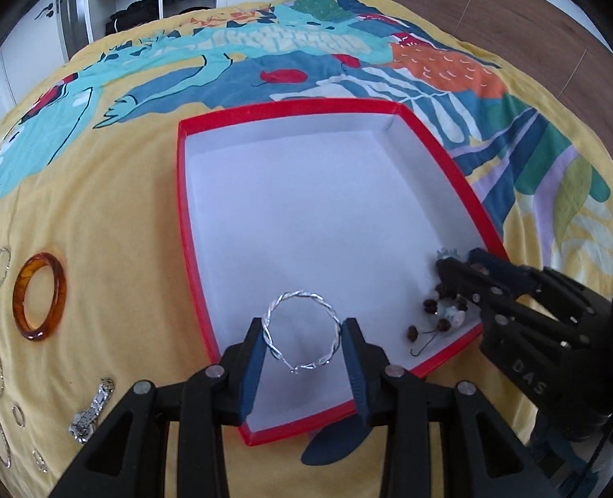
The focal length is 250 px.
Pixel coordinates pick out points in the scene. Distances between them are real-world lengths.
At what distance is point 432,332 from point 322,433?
0.098 metres

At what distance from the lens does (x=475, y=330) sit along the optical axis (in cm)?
12.3

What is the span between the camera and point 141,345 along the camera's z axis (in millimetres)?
117

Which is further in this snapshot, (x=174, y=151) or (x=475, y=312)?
(x=174, y=151)

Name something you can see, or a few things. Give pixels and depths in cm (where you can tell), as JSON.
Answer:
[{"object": "amber bangle", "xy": [39, 294]}, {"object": "red box", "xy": [187, 214], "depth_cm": 13.0}, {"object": "twisted silver bangle", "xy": [301, 301]}]

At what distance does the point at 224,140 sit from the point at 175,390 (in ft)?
0.578

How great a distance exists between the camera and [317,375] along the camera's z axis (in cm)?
12.8

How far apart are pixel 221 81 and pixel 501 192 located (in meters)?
0.363

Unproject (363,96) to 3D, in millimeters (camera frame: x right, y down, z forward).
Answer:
(68, -186, 254)

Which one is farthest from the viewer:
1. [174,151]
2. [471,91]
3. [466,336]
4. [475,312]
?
[471,91]

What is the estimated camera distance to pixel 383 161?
21.3 centimetres

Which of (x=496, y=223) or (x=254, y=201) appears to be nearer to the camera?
(x=254, y=201)

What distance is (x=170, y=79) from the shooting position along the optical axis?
0.245 metres

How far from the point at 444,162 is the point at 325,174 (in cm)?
10.6

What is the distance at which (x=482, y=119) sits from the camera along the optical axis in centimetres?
28.4

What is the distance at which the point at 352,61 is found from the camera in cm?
33.0

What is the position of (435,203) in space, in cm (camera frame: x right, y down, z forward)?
(11.2, -4.0, 19.4)

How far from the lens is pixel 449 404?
6.0 cm
